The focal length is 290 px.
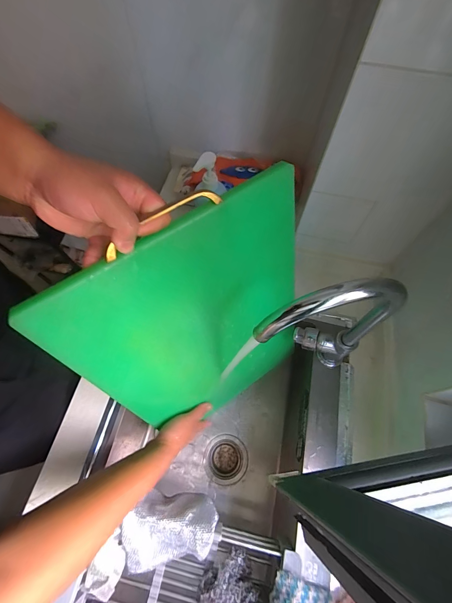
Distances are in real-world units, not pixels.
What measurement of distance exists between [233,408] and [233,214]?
1.844ft

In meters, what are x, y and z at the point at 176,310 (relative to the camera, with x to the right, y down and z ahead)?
(-0.066, 0.012, 0.386)

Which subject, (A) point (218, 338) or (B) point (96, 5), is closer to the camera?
(A) point (218, 338)

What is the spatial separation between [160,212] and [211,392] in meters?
0.40

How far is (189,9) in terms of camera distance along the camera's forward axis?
546 mm

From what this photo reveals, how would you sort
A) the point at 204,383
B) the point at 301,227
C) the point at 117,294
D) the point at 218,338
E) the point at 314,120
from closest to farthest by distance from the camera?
the point at 117,294 → the point at 218,338 → the point at 204,383 → the point at 301,227 → the point at 314,120

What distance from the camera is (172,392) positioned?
0.48m

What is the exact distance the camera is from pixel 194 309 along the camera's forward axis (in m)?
0.40

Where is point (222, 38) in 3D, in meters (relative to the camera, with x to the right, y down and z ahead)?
(-0.008, -0.530, 0.580)

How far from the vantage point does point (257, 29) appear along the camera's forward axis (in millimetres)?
543

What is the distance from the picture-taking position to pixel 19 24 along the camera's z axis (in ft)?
2.28

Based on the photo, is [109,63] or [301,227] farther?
[109,63]

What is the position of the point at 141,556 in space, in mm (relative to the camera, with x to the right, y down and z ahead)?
(-145, 437, 495)

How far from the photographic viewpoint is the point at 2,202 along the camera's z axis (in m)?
0.77

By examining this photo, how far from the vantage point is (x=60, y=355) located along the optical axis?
1.045ft

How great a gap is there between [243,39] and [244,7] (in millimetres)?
59

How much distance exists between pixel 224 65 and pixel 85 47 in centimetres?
36.4

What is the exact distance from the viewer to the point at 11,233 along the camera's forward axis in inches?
34.84

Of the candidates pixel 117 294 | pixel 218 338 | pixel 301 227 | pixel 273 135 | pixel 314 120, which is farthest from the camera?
pixel 273 135

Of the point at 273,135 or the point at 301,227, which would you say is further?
the point at 273,135

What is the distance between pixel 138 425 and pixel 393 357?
0.57m

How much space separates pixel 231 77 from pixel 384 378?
731 millimetres

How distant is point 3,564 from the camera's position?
0.29 meters
